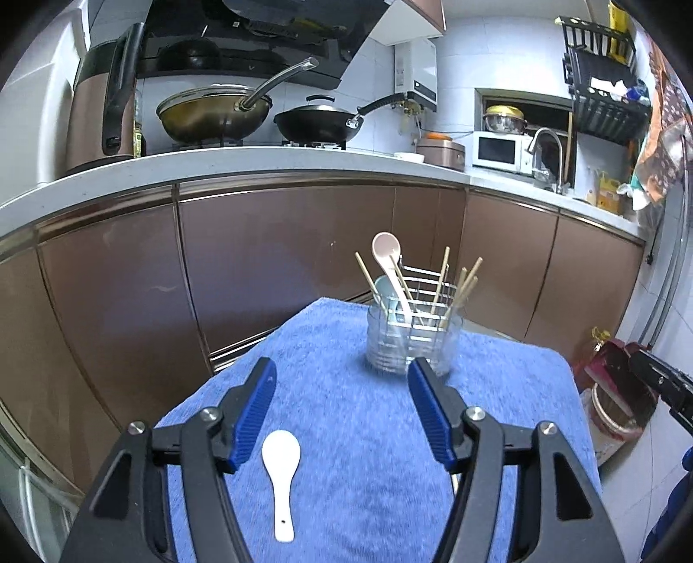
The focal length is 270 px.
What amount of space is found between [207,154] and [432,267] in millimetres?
915

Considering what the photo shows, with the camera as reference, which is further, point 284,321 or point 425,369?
point 284,321

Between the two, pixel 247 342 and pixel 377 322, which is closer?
pixel 377 322

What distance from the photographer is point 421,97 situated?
1260mm

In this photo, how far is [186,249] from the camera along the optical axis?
37.9 cm

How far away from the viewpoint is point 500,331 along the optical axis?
45.03 inches

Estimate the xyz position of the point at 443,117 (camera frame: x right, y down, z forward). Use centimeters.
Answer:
(69.6, -120.0, 145.4)

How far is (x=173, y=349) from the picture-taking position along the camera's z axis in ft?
1.341

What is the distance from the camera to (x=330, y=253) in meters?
0.619

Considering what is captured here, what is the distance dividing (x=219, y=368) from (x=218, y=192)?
1.122 feet

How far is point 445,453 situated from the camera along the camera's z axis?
0.217 ft

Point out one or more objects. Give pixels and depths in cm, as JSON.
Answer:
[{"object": "blue towel-covered desk", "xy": [355, 476], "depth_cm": 24.4}, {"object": "pink long-handled spoon", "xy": [386, 251], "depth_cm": 39.3}, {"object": "white ceramic soup spoon", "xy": [281, 485], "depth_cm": 22.1}]

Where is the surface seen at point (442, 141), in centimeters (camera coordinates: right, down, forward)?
(58.6, -88.1, 131.0)

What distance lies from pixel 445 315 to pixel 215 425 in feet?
1.091

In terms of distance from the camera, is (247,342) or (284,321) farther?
(284,321)

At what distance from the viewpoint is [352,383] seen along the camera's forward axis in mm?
386

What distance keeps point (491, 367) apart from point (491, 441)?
1.388ft

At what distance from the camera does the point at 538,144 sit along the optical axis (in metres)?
1.106
